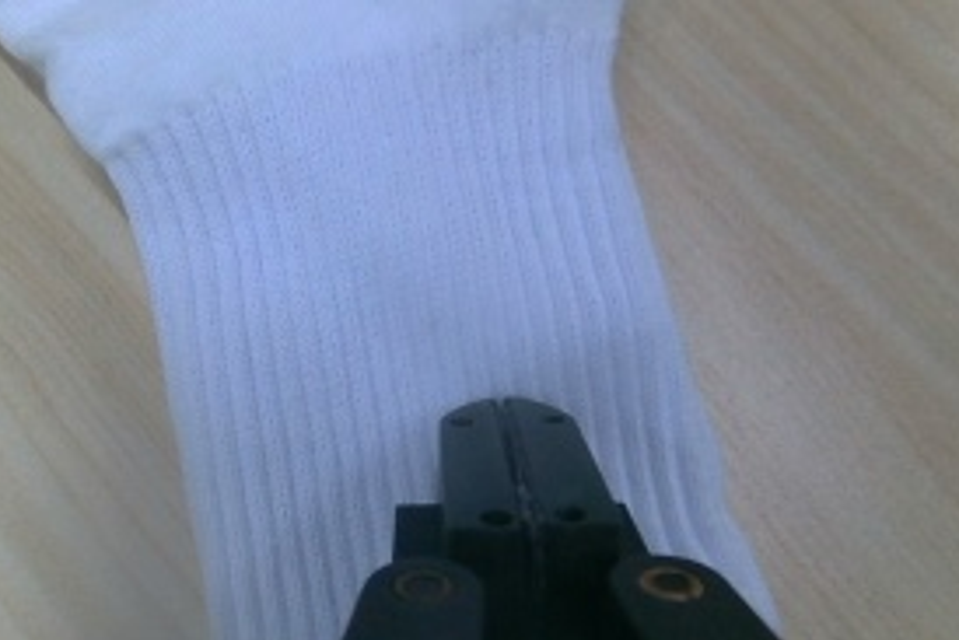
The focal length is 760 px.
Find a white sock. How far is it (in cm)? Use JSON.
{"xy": [358, 148], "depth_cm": 10.9}
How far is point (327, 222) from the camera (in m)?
0.109
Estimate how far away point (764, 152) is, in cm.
11.8
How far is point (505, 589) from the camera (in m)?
0.067
